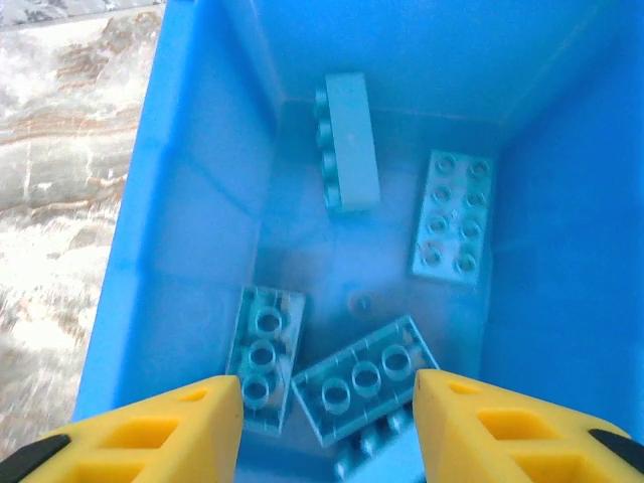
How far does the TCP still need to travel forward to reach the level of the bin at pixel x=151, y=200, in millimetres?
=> 36 millimetres more.
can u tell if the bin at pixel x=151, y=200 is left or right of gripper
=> That's left.
